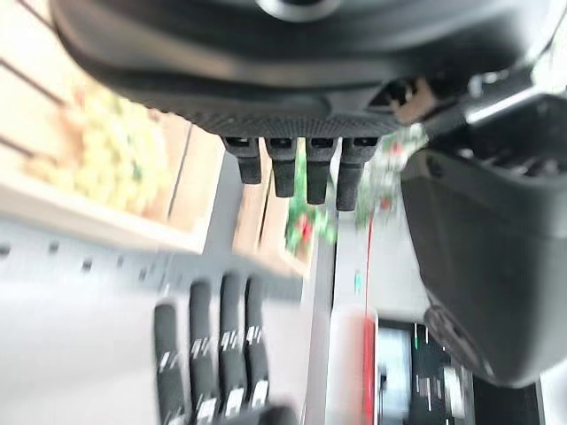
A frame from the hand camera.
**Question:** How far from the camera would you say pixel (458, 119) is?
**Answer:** Approx. 2.4 inches.

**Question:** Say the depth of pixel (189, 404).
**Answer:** Approx. 7.3 inches.

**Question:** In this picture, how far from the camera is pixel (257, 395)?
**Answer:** Approx. 8.0 inches.

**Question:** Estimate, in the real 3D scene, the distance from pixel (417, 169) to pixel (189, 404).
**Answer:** Approx. 8.2 inches.

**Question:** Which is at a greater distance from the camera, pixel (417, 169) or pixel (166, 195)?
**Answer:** Pixel (166, 195).

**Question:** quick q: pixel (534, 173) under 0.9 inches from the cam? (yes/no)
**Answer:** No.

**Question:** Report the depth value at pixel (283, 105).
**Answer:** Approx. 2.4 inches.

